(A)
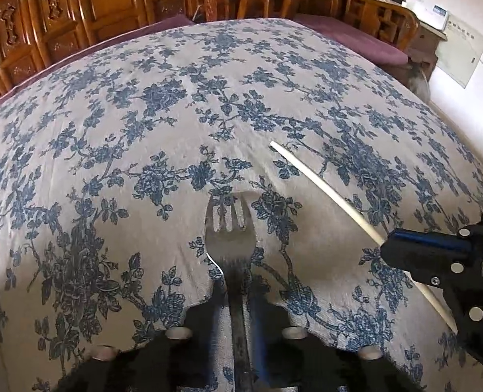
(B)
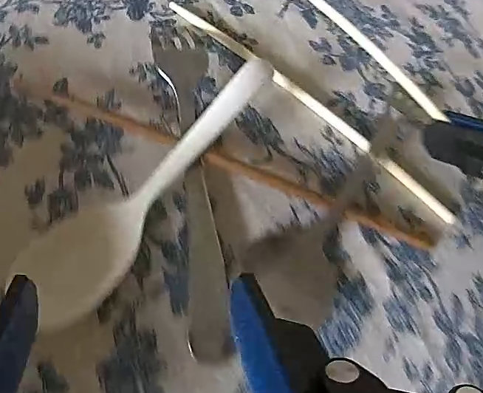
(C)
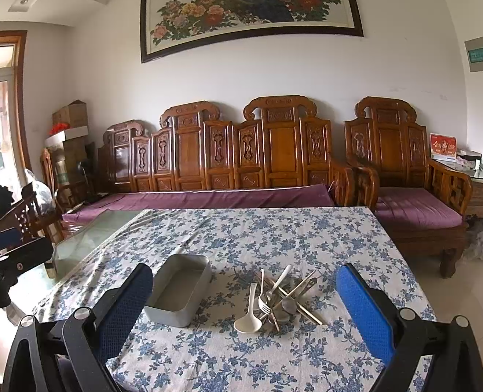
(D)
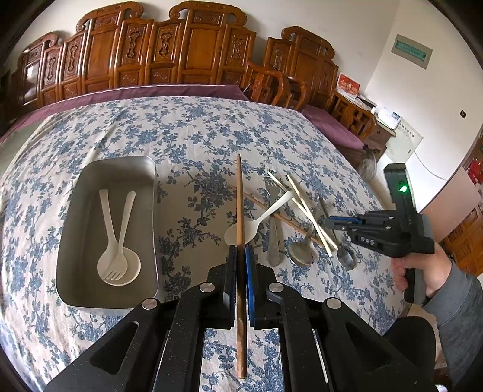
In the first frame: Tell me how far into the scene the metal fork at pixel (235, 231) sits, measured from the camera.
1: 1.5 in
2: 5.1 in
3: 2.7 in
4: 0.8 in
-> 2: 5.1 in
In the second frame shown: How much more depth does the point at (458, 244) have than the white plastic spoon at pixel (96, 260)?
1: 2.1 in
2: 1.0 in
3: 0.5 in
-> 1: 2.1 in
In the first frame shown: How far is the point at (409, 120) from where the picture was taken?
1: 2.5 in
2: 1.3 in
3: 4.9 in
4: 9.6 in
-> 4: 9.6 in
